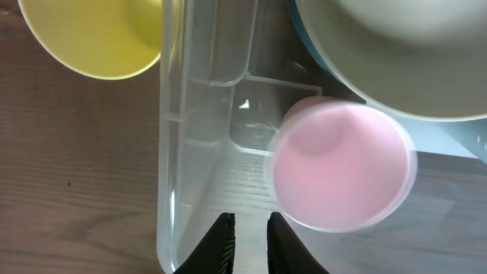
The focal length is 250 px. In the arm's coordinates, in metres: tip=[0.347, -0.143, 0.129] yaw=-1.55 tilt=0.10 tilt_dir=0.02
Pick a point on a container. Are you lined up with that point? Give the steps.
Container: at (244, 71)
Going straight down, the gripper lands at: (244, 121)
Offset right in the image ≈ -0.001 m
Offset up in the image ≈ 0.045 m
Image right, in the arm's axes = (cos(yaw), sin(yaw)) = (cos(-1.55), sin(-1.55)) = (0.021, -1.000)
Image up, in the arm's axes = (-sin(yaw), cos(yaw)) = (1.000, 0.021)
Move = offset right × image right + offset up × image up = -0.001 × (0.021, -1.000) + 0.045 × (1.000, 0.021) = (0.045, 0.002) m
New position = tip + move = (0.347, -0.143) + (0.045, 0.002) = (0.392, -0.141) m
Distance to move = √(0.045² + 0.002²) = 0.045 m
Lined up (within 0.02 m)? 0.045 ≥ 0.02, so no
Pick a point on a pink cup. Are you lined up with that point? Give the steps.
Pink cup: at (320, 151)
Going straight down, the gripper lands at: (244, 121)
Offset right in the image ≈ 0.065 m
Offset up in the image ≈ -0.018 m
Image right, in the arm's axes = (cos(yaw), sin(yaw)) = (cos(-1.55), sin(-1.55)) = (0.021, -1.000)
Image up, in the arm's axes = (-sin(yaw), cos(yaw)) = (1.000, 0.021)
Move = offset right × image right + offset up × image up = 0.065 × (0.021, -1.000) + (-0.018) × (1.000, 0.021) = (-0.017, -0.065) m
New position = tip + move = (0.347, -0.143) + (-0.017, -0.065) = (0.330, -0.208) m
Distance to move = √((-0.017)² + (-0.065)²) = 0.067 m
Lined up (within 0.02 m)? 0.067 ≥ 0.02, so no
